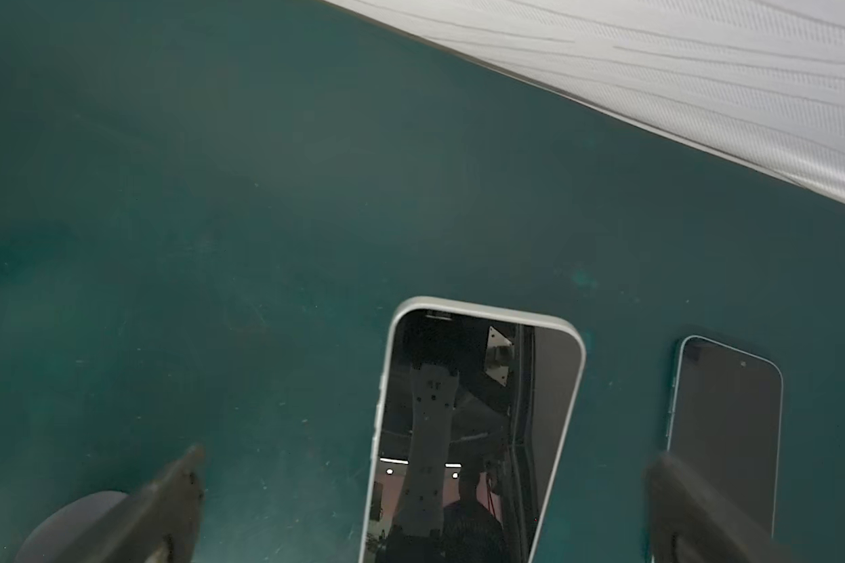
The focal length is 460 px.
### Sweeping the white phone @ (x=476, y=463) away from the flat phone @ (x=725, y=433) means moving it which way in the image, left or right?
left

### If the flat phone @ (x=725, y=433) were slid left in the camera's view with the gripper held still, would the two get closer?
yes

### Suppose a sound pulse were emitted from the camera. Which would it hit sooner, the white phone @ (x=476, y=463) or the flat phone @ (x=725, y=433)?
the white phone

